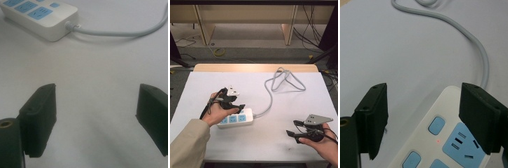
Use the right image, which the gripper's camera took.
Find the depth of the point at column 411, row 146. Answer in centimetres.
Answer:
About 15 cm
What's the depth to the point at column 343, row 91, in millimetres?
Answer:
About 207 mm
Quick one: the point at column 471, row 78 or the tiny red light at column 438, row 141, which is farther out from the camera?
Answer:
The point at column 471, row 78
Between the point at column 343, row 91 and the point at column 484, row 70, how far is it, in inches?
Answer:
About 8 in
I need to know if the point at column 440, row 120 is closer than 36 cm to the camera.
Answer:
Yep
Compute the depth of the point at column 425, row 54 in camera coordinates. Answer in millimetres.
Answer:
About 234 mm
